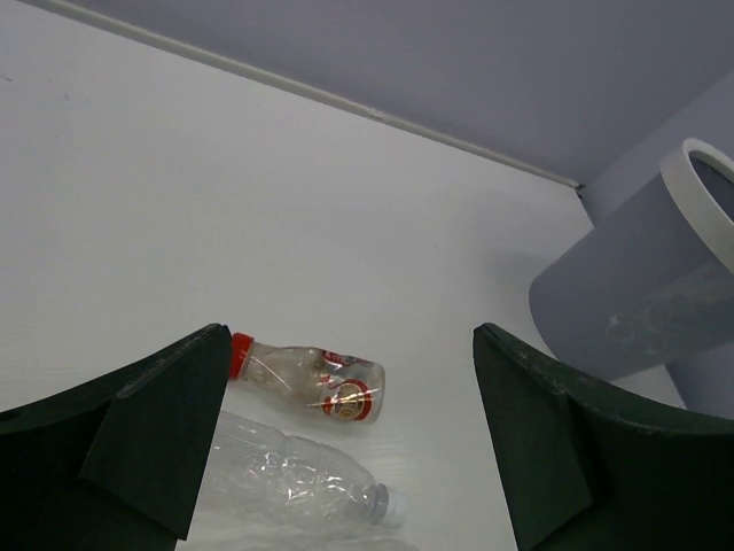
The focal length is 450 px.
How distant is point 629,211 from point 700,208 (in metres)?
0.103

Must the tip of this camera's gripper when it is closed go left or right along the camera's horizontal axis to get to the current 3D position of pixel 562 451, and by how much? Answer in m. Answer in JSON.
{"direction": "right", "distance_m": 0.042}

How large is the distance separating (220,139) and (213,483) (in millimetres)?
392

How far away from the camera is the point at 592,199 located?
100.8cm

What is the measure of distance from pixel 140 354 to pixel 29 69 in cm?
34.2

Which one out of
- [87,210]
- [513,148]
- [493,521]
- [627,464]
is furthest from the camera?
[513,148]

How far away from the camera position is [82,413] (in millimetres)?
76

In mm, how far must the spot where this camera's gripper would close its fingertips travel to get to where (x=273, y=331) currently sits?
309

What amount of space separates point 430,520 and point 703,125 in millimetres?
858

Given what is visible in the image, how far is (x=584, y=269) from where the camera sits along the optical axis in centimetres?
59.5

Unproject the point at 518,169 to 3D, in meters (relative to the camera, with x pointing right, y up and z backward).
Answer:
(0.300, 0.227, -0.901)

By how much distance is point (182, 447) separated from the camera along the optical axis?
0.112m

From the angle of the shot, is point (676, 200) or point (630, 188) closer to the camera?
point (676, 200)

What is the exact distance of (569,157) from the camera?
37.22 inches

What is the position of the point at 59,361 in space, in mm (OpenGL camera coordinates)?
(-239, -61, -341)

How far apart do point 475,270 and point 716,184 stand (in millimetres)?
336

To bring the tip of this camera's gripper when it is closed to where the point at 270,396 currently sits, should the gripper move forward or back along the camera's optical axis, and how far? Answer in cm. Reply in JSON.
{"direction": "forward", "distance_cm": 25.8}

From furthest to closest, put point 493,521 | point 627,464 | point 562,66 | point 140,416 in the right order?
1. point 562,66
2. point 493,521
3. point 140,416
4. point 627,464

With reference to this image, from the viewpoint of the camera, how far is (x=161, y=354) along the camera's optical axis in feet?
0.377

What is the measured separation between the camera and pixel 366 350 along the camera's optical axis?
19.11 inches

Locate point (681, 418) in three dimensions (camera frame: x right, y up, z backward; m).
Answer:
(0.049, -0.022, -0.070)

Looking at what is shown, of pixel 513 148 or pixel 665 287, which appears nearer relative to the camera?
pixel 665 287

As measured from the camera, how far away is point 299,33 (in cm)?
64.3

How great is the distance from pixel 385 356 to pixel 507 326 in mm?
215

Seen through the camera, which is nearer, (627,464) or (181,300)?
(627,464)

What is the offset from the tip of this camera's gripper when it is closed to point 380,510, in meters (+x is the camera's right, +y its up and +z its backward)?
(0.014, -0.170, -0.215)

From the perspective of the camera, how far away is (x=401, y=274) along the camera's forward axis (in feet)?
1.882
